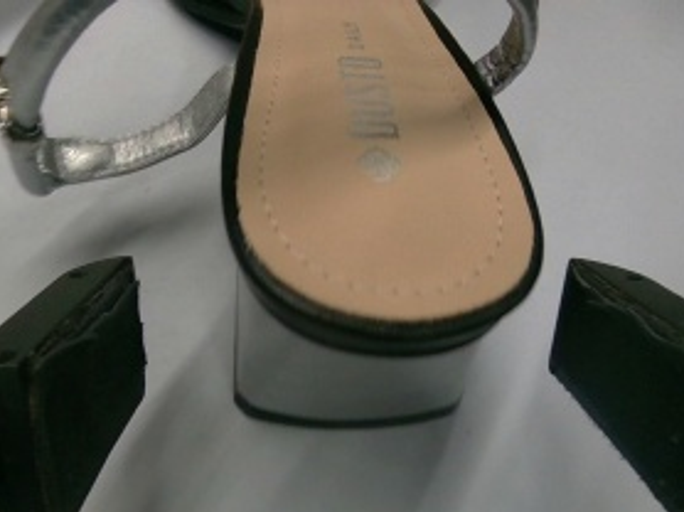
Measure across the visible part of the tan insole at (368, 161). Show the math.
Physical size ≈ 4.6 cm
Edges: (239, 161), (510, 161)
Apparent size = 510 − 239 = 271 px
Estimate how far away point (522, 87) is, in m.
0.180
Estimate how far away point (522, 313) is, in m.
0.138
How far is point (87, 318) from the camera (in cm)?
7.6
